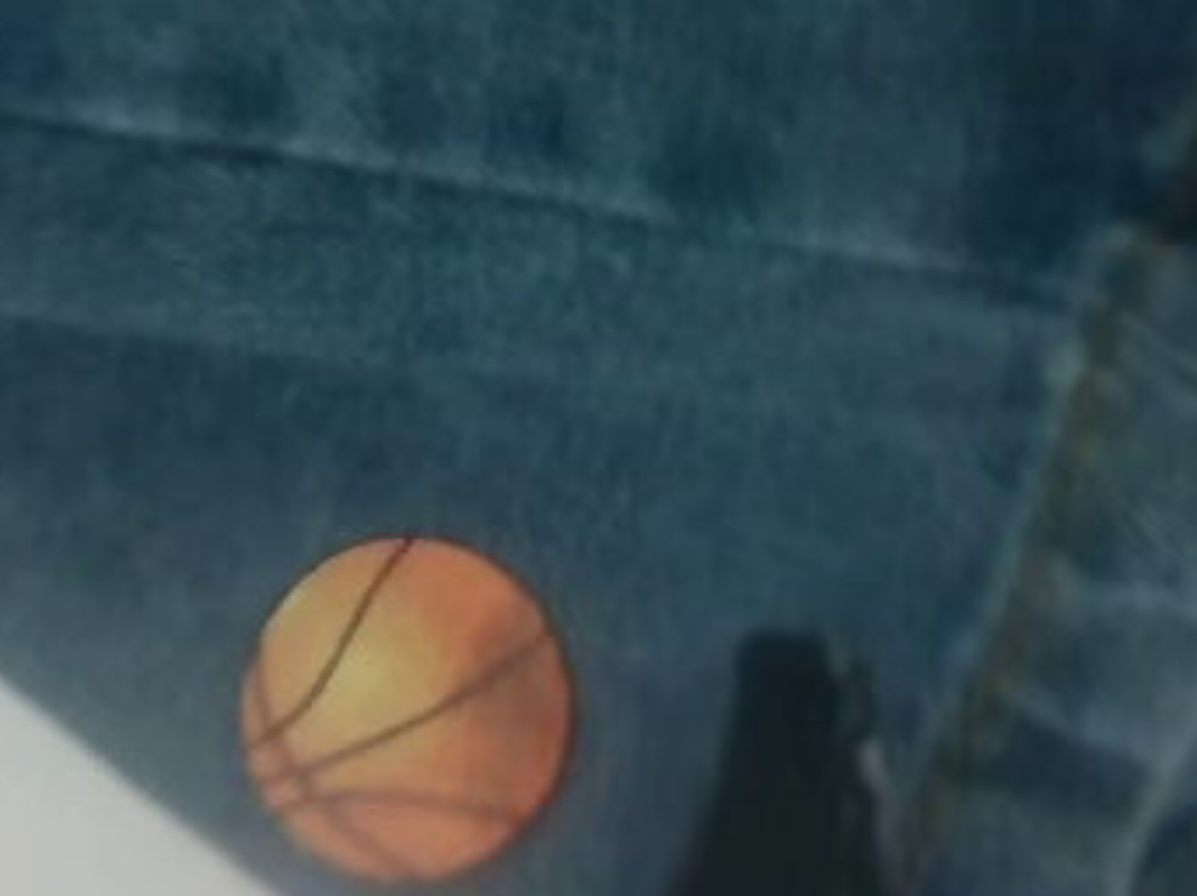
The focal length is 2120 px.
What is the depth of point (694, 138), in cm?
20.1
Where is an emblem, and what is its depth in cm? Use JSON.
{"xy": [407, 705], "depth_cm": 21.6}
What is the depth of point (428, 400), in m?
0.212
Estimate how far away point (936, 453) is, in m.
0.204
